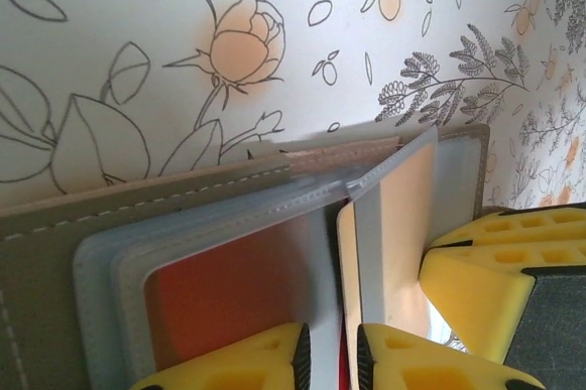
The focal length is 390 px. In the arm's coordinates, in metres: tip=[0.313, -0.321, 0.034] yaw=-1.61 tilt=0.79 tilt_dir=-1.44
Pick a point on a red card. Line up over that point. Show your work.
Red card: at (232, 292)
Going straight down, the gripper lands at: (308, 324)
Gap right in the image ≈ -0.021 m
Gap up in the image ≈ 0.019 m
Image right, in the arm's axes = (cos(yaw), sin(yaw)) = (cos(-1.61), sin(-1.61)) = (-0.039, -0.999)
Image up, in the arm's axes = (-sin(yaw), cos(yaw)) = (0.999, -0.039)
Move = gap right × image right + gap up × image up = -0.021 × (-0.039, -0.999) + 0.019 × (0.999, -0.039) = (0.020, 0.020) m
Goal = tip + move = (0.313, -0.321) + (0.020, 0.020) = (0.333, -0.301) m
Length of the move = √(0.020² + 0.020²) = 0.028 m
Lined up to begin with (within 0.02 m)? 0.028 ≥ 0.02, so no
